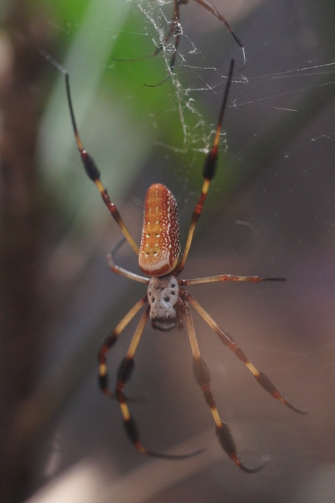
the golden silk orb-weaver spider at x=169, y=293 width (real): 0.038m
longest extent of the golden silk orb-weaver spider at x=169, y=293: 0.082m
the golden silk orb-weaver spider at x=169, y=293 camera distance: 0.124m
